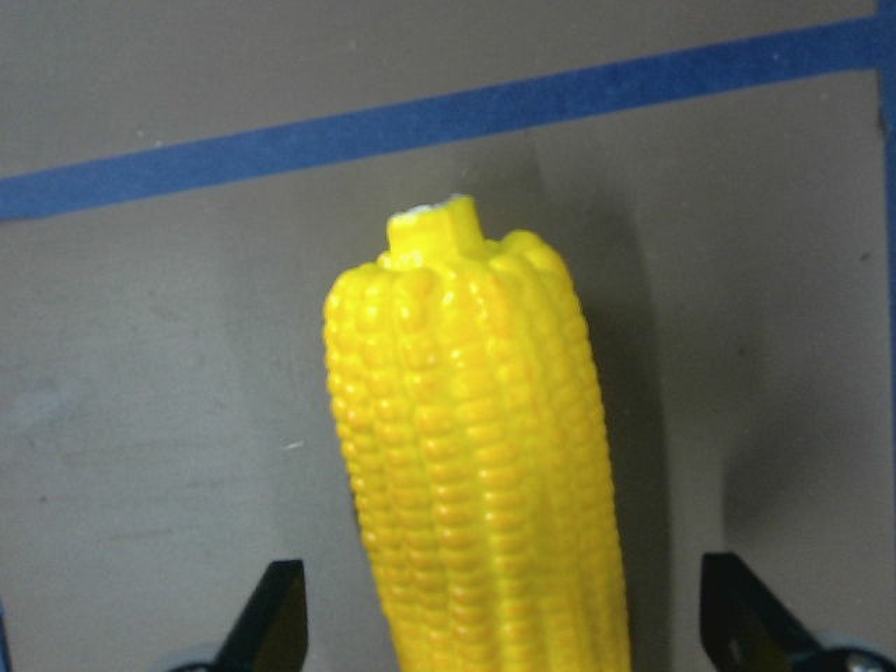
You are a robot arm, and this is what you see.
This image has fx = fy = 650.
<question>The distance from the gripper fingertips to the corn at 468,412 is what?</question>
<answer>The corn at 468,412 is 7.1 cm away.</answer>
